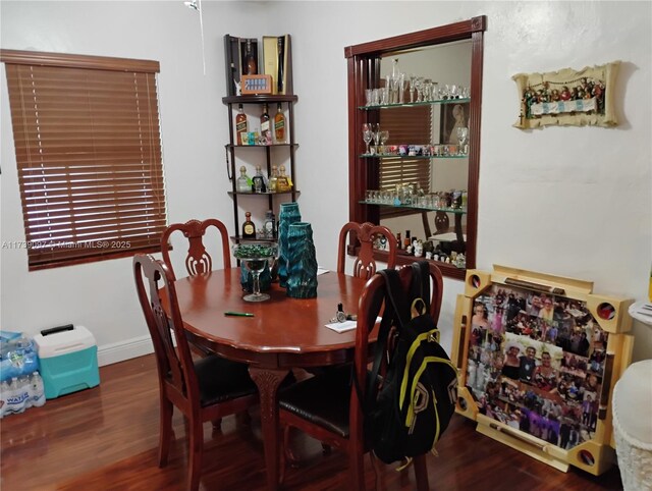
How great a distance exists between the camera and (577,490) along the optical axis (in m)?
2.21

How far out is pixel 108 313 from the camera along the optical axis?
355cm

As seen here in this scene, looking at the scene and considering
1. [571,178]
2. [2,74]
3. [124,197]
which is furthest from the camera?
[124,197]

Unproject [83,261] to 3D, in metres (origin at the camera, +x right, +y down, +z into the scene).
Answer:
(-1.59, 0.10, 3.42)

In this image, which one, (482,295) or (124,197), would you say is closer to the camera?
(482,295)

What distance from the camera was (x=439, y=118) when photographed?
9.99ft

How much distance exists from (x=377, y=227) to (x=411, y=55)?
1.13 m

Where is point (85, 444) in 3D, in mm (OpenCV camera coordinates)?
(-1198, 991, 2600)

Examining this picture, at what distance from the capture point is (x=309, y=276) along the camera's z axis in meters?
2.36

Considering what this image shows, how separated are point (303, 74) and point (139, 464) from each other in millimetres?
2727

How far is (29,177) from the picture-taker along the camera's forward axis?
3.16m

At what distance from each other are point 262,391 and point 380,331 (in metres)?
0.54

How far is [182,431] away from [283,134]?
88.9 inches

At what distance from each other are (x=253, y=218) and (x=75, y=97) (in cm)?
153

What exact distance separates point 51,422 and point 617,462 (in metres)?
2.78

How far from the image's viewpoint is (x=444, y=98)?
294 cm

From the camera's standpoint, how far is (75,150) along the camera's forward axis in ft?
10.8

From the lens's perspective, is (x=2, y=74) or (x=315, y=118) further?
(x=315, y=118)

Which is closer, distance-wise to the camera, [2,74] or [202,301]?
[202,301]

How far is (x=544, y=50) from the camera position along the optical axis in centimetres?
240

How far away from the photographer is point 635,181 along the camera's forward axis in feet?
7.09

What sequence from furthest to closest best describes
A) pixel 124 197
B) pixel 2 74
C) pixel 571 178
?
1. pixel 124 197
2. pixel 2 74
3. pixel 571 178

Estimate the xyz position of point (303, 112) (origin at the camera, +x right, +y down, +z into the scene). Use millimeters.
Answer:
(-169, -980, 3852)
